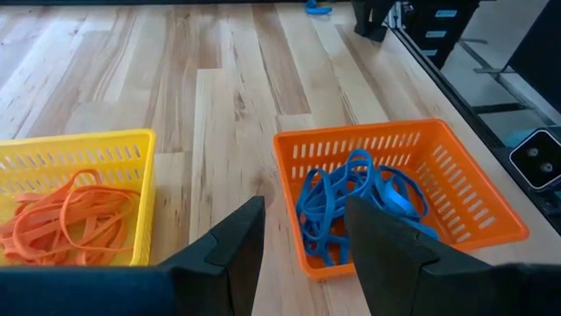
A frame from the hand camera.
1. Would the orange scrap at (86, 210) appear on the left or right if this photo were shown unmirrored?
Left
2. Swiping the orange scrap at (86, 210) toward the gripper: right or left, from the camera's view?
Right
